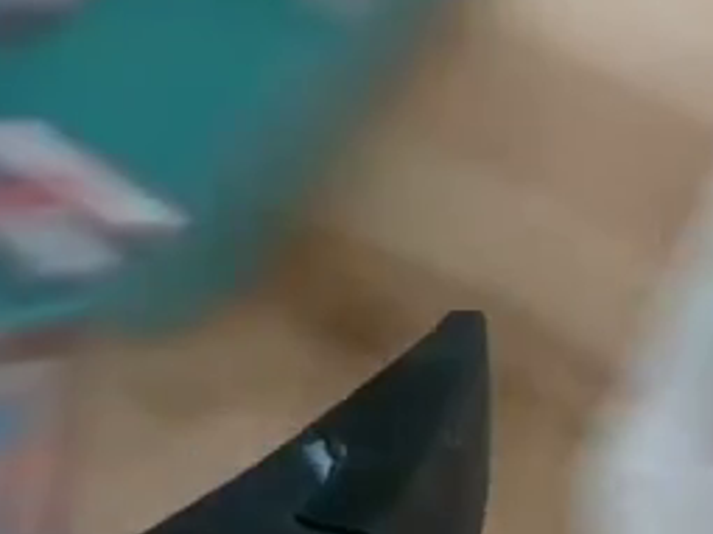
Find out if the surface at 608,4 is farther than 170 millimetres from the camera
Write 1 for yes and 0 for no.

1

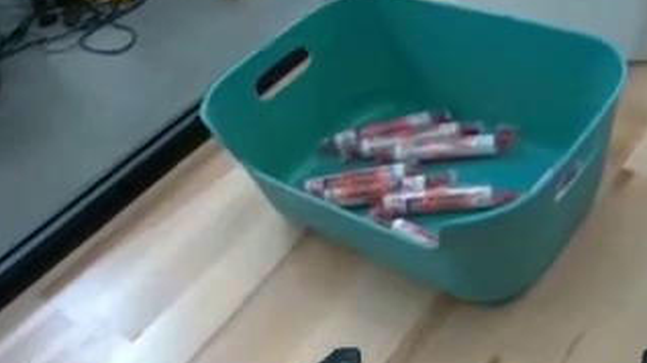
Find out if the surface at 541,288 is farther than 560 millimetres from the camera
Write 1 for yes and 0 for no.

0

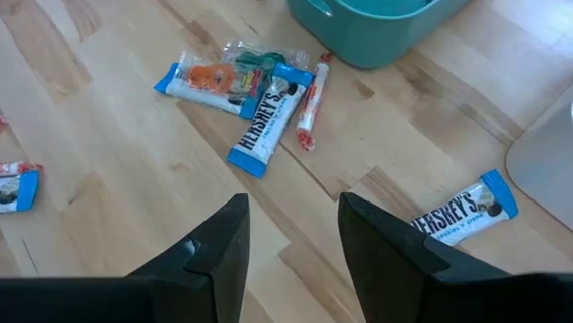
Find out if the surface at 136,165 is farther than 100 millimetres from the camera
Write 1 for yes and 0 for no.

1

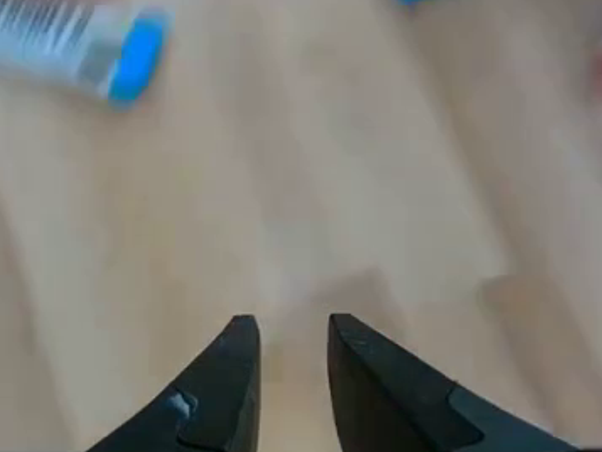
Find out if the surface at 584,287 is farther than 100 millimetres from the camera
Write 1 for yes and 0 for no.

1

